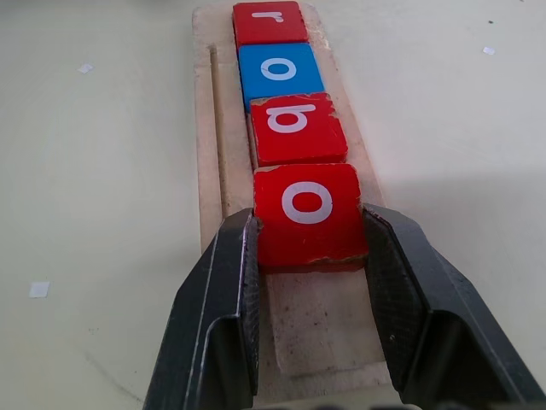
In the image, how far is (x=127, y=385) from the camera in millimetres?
88

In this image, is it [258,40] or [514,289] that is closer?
[514,289]

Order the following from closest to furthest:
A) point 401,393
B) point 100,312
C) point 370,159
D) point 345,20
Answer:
1. point 401,393
2. point 100,312
3. point 370,159
4. point 345,20

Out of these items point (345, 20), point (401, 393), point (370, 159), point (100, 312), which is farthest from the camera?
point (345, 20)

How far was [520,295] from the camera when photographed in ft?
0.335

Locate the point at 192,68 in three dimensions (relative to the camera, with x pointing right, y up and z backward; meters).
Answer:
(-0.034, 0.061, -0.150)

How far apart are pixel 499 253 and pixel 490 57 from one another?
0.351 ft

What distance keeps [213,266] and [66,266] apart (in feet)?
0.209

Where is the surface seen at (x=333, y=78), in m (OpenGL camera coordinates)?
(0.028, 0.054, -0.143)

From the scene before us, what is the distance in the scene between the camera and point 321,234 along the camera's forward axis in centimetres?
9.0

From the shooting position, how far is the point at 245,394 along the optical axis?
67 mm

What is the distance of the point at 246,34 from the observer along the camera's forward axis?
5.53 inches

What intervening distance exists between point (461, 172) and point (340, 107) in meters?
0.052

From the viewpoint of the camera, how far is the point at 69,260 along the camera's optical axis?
10.5 centimetres

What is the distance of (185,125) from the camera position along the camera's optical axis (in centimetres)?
13.3

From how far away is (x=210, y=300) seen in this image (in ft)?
0.201

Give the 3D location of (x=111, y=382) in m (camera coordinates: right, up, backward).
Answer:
(-0.042, -0.047, -0.088)

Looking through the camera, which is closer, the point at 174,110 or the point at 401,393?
the point at 401,393

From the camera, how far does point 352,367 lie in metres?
0.085

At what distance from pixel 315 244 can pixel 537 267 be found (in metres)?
0.077

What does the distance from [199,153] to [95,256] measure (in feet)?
0.159

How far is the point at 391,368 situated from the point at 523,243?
0.245ft

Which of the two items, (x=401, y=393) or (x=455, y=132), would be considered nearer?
(x=401, y=393)
